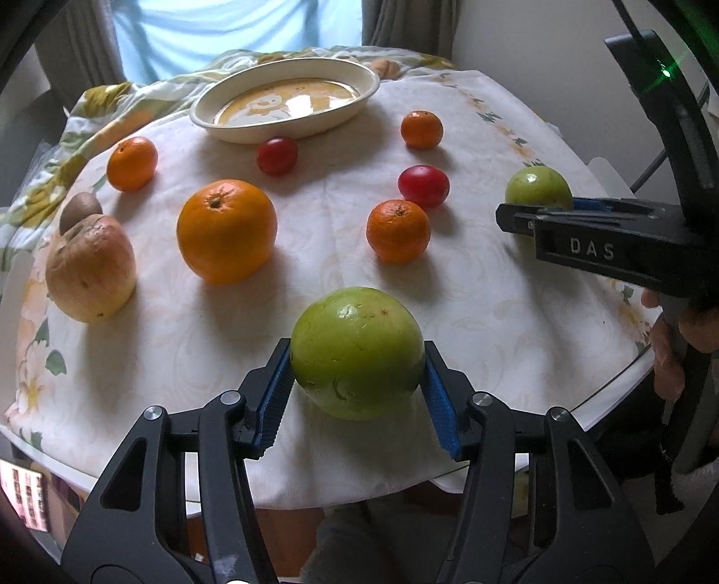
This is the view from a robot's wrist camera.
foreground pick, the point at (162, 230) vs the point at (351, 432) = the point at (351, 432)
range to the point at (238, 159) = 209 millimeters
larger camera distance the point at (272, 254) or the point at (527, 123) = the point at (527, 123)
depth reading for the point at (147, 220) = 176 millimeters
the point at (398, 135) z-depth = 229 millimeters
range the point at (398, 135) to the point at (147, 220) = 232 millimeters
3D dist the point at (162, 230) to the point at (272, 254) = 100 millimeters
